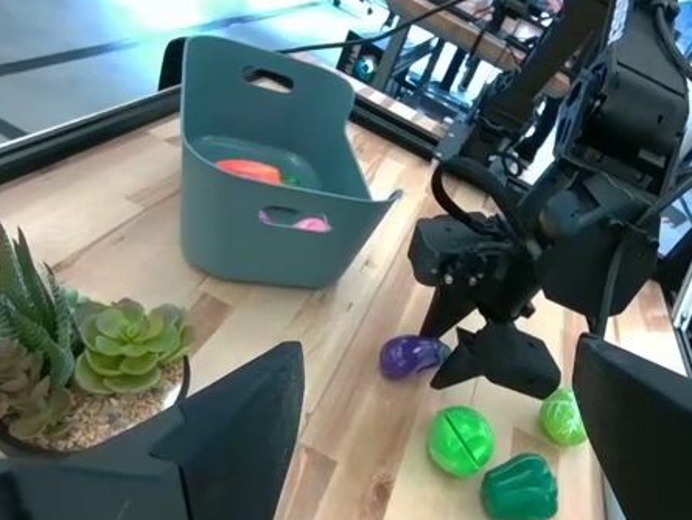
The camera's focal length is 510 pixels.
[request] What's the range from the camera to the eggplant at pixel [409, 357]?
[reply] It's 423 mm away.
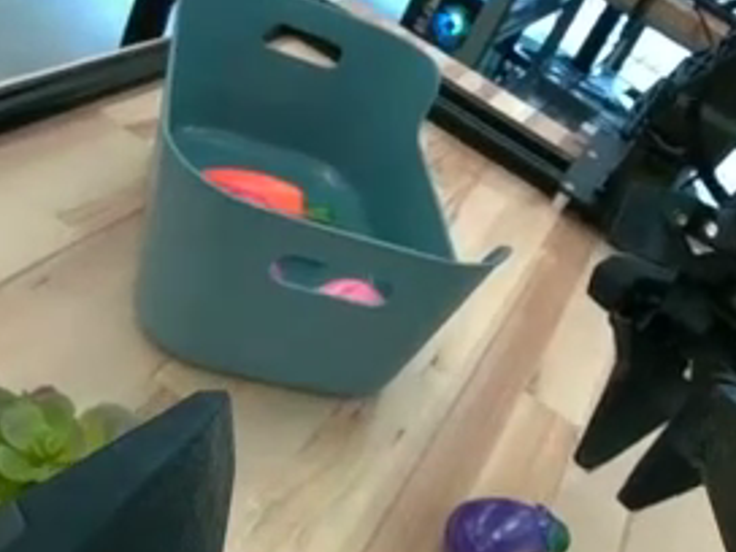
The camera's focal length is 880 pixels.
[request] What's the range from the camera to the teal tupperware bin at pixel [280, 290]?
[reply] It's 421 mm away.
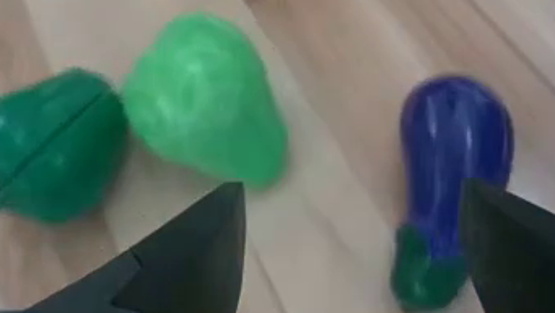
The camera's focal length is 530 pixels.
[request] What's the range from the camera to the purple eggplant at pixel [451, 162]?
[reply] It's 153 mm away.
